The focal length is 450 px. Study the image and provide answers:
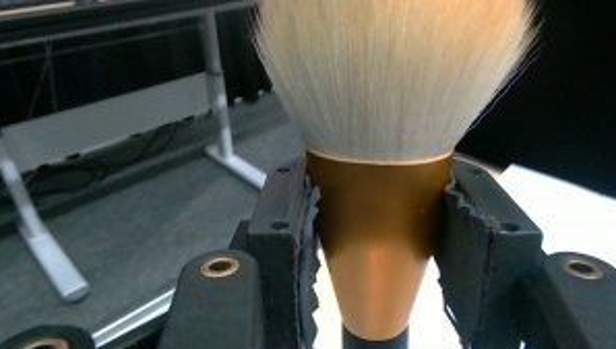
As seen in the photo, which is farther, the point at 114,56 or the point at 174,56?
the point at 174,56

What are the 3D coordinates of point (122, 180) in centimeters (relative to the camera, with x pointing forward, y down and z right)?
(187.8, 2.6, -75.4)

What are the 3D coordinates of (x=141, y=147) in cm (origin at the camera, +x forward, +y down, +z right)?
(209.6, -12.2, -75.7)

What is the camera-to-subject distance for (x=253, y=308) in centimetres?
6.2

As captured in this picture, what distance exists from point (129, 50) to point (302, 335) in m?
1.95

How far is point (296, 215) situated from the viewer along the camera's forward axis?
8.2 cm

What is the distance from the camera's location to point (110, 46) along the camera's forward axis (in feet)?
5.82

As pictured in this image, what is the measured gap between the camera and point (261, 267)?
0.08 metres

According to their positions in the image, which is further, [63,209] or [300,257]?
[63,209]

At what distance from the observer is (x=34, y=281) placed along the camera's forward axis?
1386mm

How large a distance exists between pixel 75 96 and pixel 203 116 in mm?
733

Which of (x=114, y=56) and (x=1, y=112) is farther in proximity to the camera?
(x=114, y=56)

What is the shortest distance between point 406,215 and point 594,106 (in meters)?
0.94

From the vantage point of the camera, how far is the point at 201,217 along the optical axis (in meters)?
1.64

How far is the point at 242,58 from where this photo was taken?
2409mm

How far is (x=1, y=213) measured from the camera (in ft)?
5.53

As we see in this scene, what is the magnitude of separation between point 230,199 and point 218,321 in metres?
1.71
